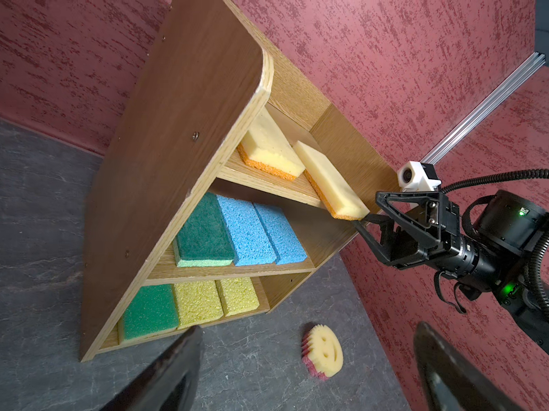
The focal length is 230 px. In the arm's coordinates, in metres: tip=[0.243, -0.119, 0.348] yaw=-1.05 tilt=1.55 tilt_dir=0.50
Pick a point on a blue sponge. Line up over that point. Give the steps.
Blue sponge: at (250, 241)
Where the gripper would land: below the image
Gap right in the image ≈ 0.021 m
Gap up in the image ≈ 0.237 m
Image right, in the arm's axes = (cos(yaw), sin(yaw)) = (cos(-1.05), sin(-1.05)) = (0.498, -0.867)
Image up, in the arm's axes = (-sin(yaw), cos(yaw)) = (0.867, 0.498)
Move = gap right · image right + gap up · image up = 0.021 · (0.498, -0.867) + 0.237 · (0.867, 0.498) = (0.216, 0.100) m
Target = tip + move = (0.243, -0.119) + (0.216, 0.100) = (0.459, -0.019) m
Distance to move = √(0.216² + 0.100²) = 0.238 m
Lined up before moving (within 0.02 m)? 0.238 ≥ 0.02, so no
